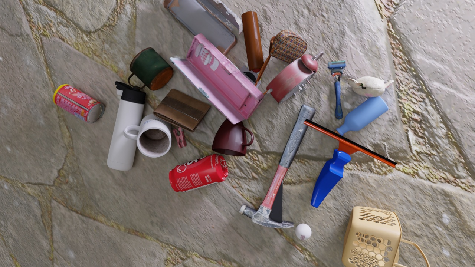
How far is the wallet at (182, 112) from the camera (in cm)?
88.4
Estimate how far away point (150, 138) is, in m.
0.83
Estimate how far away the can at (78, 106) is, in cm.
95.7
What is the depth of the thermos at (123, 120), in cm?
93.6
